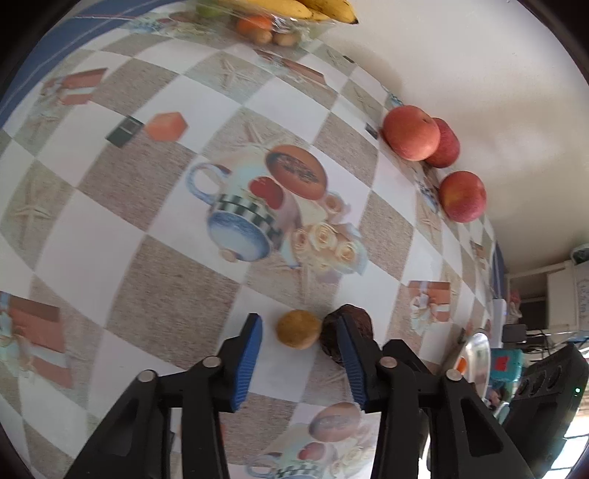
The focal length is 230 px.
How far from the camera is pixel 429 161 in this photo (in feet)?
0.896

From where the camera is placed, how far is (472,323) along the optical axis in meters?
0.275

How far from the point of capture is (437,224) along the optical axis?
249mm

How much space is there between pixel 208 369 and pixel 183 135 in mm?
144

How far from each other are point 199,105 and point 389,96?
0.994ft

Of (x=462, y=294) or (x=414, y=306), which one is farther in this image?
(x=462, y=294)

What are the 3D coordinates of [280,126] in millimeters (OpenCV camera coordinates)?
(-14, -107, 160)

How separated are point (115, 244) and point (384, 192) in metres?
0.223

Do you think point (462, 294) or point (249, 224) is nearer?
point (249, 224)

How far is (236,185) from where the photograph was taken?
139 millimetres

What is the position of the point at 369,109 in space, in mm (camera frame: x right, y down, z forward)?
(94, -196, 238)

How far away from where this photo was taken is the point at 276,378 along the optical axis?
0.432 feet

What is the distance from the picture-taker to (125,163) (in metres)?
0.104

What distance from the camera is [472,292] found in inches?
10.94

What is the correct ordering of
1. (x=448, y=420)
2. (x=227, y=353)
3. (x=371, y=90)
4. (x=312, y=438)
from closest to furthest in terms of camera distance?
(x=448, y=420)
(x=227, y=353)
(x=312, y=438)
(x=371, y=90)

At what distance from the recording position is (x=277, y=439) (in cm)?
12.2

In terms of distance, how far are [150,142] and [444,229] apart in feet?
1.088

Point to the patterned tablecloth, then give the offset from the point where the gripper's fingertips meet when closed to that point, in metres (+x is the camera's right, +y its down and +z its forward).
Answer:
(166, 280), offset (-0.074, -0.023, -0.019)
